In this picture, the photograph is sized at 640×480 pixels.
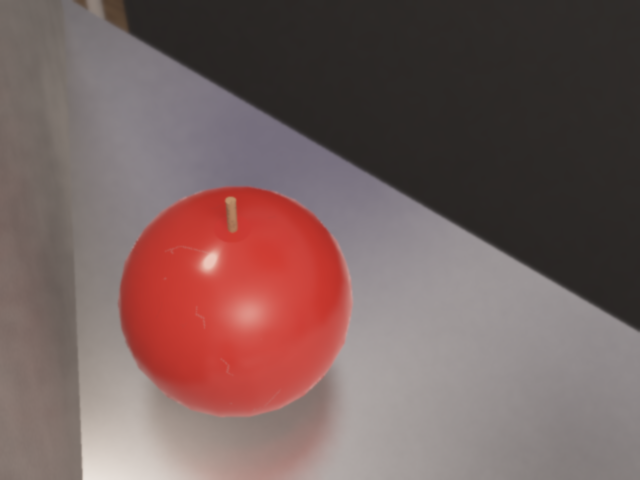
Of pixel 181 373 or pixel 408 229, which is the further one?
pixel 408 229

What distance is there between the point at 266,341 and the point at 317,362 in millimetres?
19

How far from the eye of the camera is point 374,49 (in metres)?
0.651

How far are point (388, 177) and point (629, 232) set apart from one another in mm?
261

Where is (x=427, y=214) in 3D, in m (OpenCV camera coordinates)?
(0.042, -0.010, 0.259)

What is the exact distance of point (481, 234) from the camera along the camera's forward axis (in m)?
0.703

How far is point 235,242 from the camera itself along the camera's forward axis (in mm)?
166

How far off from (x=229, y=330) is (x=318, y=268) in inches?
1.11

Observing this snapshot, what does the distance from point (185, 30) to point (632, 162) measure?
1.806 ft

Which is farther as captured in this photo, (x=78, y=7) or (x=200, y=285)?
(x=78, y=7)

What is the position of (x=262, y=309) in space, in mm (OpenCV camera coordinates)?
(-14, 17, 161)

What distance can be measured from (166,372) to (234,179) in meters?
0.114

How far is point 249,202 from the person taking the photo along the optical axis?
0.580ft

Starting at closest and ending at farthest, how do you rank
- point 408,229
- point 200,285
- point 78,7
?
point 200,285 → point 408,229 → point 78,7

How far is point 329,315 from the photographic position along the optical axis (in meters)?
0.172

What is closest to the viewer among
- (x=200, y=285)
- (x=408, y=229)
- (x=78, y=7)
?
(x=200, y=285)

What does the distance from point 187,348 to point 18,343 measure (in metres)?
0.038

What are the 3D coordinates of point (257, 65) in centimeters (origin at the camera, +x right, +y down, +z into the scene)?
(-7.3, -20.4, 78.3)

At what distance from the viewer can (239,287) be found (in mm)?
161

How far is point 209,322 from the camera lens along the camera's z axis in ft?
0.523

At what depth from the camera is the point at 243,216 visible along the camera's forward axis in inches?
6.76

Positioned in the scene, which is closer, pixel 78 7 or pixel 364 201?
pixel 364 201

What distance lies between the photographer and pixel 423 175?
708 mm
